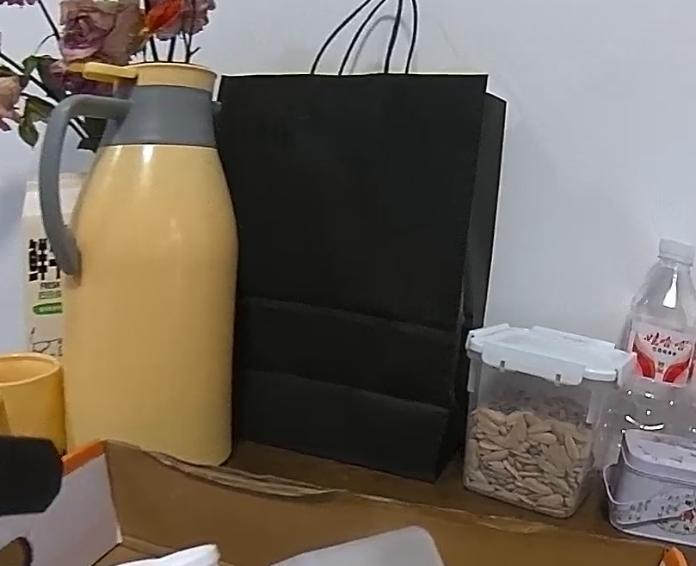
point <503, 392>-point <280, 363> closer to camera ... Point <503, 392>
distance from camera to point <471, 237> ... 19 inches
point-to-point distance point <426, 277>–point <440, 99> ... 6 inches
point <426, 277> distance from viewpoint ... 20 inches
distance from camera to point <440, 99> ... 19 inches
